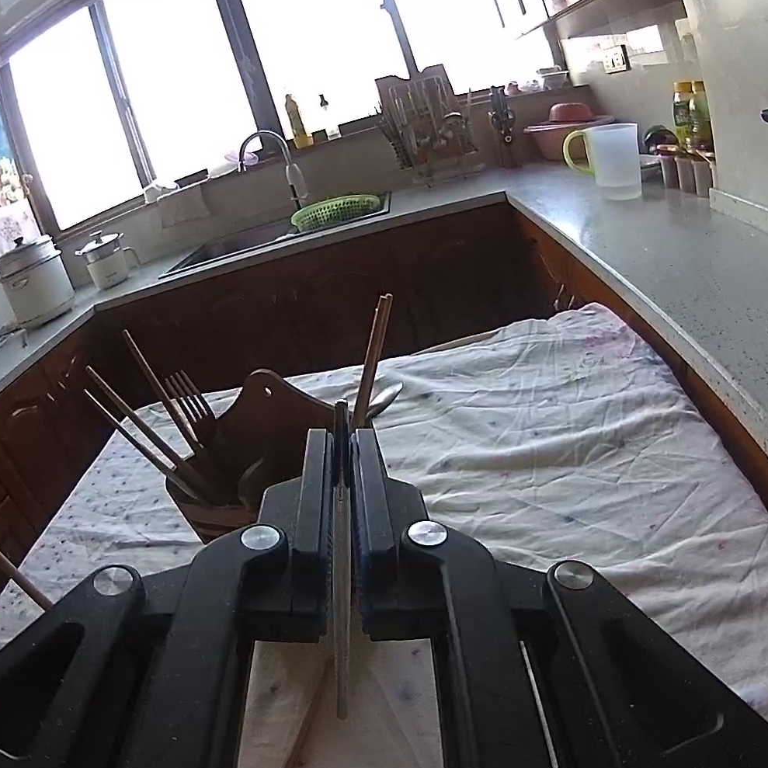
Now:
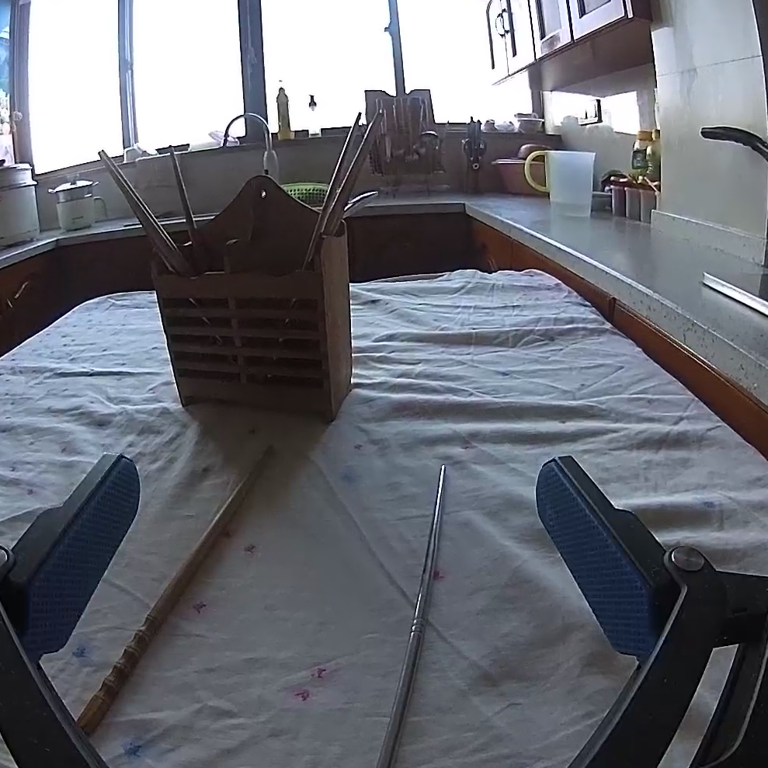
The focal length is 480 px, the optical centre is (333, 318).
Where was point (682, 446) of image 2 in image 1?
[744, 613]
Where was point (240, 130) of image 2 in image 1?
[256, 146]
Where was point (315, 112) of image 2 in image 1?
[329, 111]
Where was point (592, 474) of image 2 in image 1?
hidden
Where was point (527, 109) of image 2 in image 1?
[549, 62]
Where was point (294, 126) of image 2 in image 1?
[310, 129]
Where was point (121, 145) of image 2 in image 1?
[139, 184]
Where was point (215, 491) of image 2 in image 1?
[285, 715]
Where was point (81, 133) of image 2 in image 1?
[99, 178]
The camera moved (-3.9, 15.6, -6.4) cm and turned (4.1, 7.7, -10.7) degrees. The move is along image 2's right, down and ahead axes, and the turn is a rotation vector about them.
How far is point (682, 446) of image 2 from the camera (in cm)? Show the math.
Same point in image 1: (744, 613)
Lens distortion: too large to triangulate
Depth ≈ 24.9 cm
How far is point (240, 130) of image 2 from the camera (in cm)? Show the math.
Same point in image 1: (256, 146)
Lens distortion: too large to triangulate
Depth ≈ 184.6 cm
